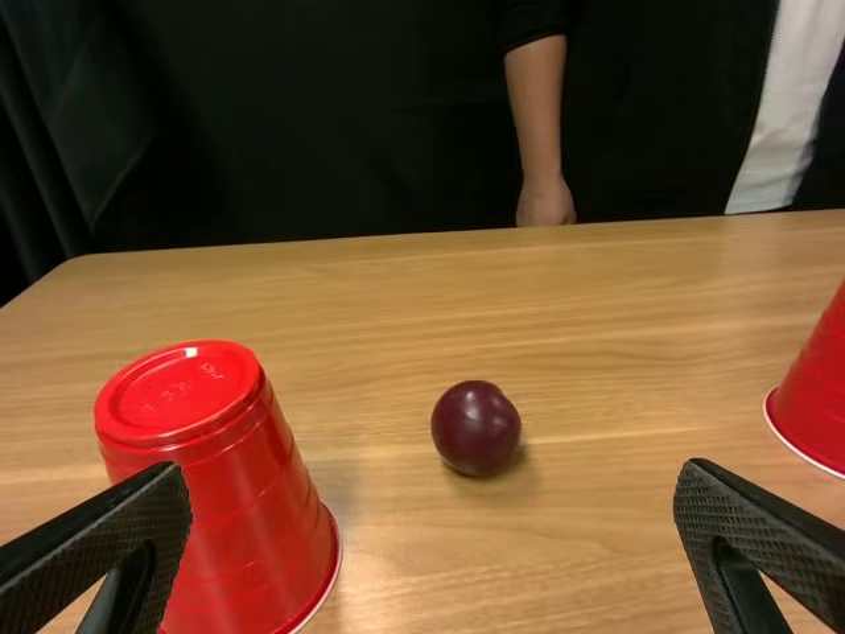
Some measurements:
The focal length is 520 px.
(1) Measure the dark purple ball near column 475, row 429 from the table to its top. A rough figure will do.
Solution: 47 mm.
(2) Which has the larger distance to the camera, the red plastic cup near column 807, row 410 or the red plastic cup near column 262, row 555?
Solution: The red plastic cup near column 807, row 410.
